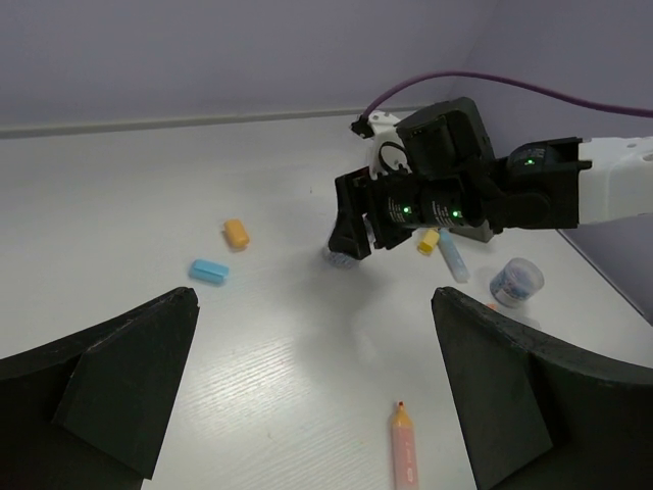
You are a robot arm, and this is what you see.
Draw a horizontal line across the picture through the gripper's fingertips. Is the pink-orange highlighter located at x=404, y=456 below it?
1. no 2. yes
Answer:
2.
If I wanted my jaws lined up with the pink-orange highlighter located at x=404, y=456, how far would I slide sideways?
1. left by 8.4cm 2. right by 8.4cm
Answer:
2.
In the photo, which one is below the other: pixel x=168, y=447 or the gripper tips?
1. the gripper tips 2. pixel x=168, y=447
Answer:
2.
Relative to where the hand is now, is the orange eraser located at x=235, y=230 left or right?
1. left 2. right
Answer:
1.
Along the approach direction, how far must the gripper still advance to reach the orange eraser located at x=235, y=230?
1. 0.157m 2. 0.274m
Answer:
2.
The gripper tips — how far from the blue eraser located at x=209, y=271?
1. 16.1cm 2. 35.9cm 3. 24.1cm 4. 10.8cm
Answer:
2.
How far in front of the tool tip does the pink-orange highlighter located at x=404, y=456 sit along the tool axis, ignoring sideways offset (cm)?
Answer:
1.1cm
